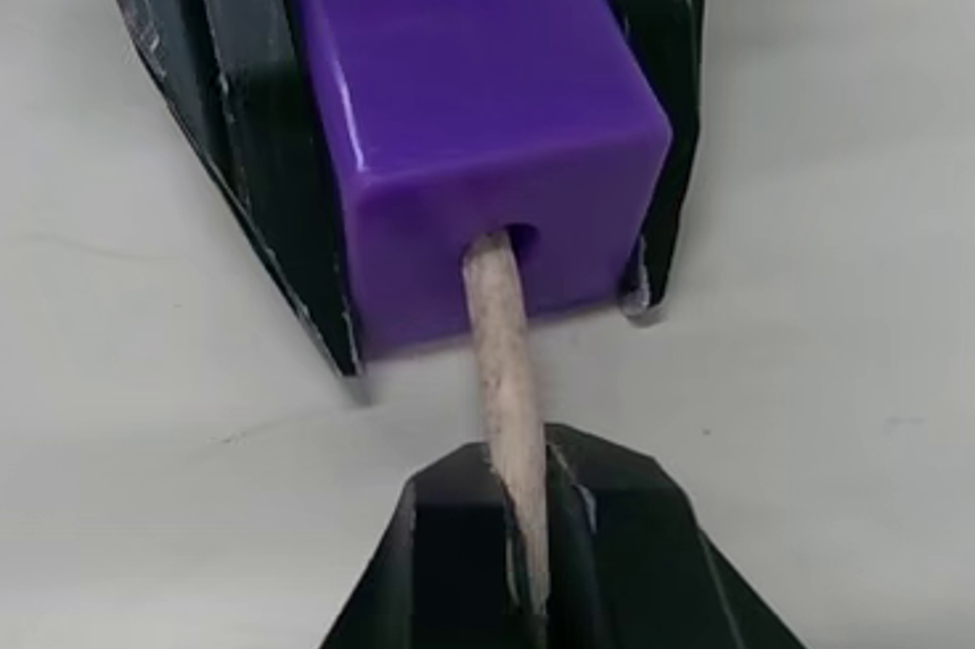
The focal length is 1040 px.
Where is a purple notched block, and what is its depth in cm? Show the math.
Location: (486, 99)
Endpoints: (331, 152), (651, 92)
Size in pixels = sqrt((651 - 331)^2 + (152 - 92)^2) = 326 px
True size: about 3.1 cm
Distance = focal length * true size / size in pixels = 1040 * 3.1 / 326 = 9.9 cm
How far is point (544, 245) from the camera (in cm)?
10.5
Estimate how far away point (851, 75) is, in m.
0.127
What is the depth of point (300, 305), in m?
0.104
